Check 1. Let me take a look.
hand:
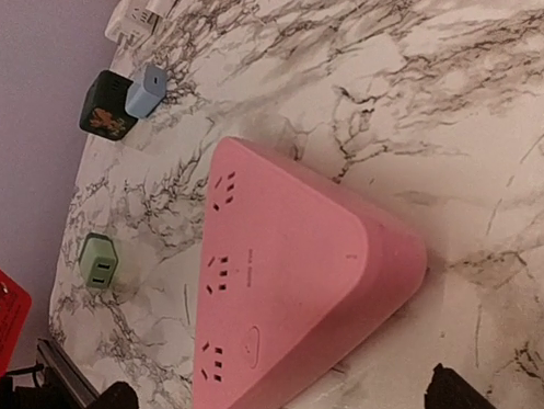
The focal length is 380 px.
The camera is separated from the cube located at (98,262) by 34 centimetres.
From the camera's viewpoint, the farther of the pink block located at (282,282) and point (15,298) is point (15,298).
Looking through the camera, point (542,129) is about 11 centimetres away.
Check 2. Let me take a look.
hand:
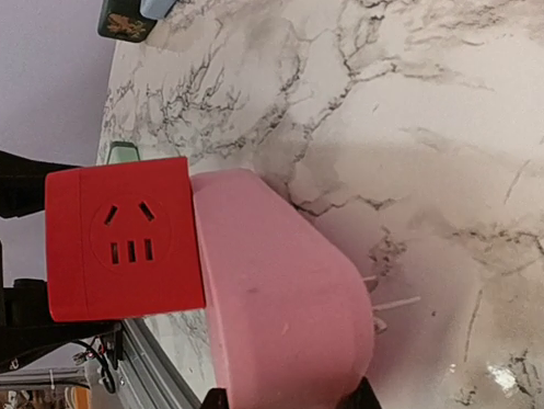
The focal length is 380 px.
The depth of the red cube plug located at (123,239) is 13 centimetres.
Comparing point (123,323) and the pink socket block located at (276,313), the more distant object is point (123,323).
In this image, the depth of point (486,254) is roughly 10 centimetres.
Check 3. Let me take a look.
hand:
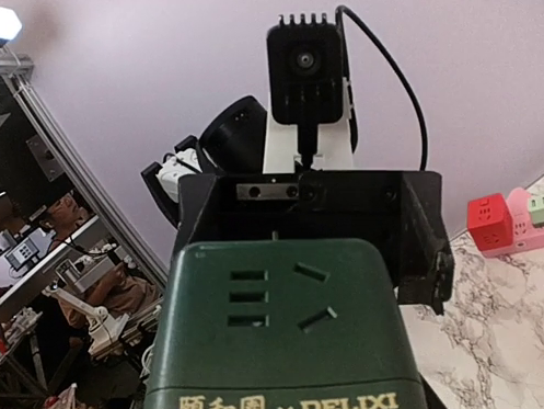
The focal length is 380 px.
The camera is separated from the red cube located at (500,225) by 48 centimetres.
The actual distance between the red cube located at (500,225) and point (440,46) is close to 35 centimetres.
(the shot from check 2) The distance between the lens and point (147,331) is 33 centimetres.
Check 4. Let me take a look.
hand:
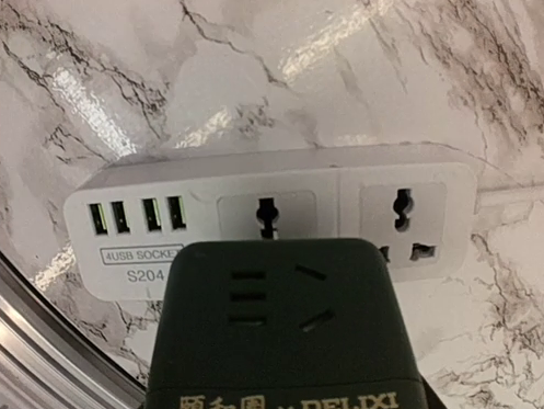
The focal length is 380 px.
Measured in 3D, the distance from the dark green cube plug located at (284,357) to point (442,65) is 14 centimetres.
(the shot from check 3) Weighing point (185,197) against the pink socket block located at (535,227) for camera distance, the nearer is point (185,197).
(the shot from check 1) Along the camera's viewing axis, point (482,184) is 13 centimetres out.
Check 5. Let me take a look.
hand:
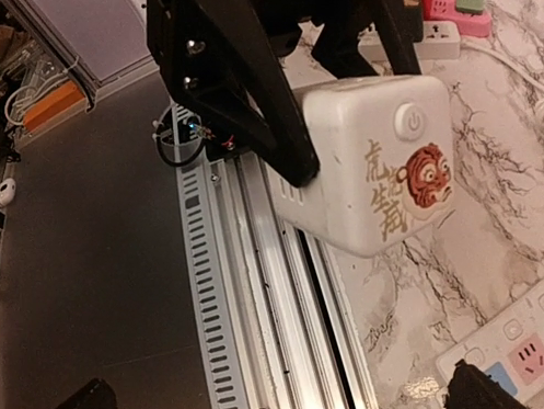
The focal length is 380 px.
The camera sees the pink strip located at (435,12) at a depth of 46 centimetres.
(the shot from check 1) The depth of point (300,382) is 14 centimetres.
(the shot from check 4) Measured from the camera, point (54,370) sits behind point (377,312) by 12 centimetres.
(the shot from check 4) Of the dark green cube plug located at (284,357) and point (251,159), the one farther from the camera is point (251,159).
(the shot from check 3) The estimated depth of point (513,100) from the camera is 65 centimetres.
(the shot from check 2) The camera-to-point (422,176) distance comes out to 12 centimetres.
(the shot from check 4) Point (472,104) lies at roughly 15 centimetres from the camera.
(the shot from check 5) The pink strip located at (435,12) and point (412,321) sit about 42 centimetres from each other.
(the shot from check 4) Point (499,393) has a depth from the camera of 22 centimetres.
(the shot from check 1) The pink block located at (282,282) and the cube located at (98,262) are 27 centimetres apart.
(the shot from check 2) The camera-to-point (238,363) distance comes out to 7 centimetres.
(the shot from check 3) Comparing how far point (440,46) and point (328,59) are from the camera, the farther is point (440,46).
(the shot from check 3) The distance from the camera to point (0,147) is 70 centimetres.
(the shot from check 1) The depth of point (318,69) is 21 centimetres.
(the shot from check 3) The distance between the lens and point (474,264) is 55 centimetres.
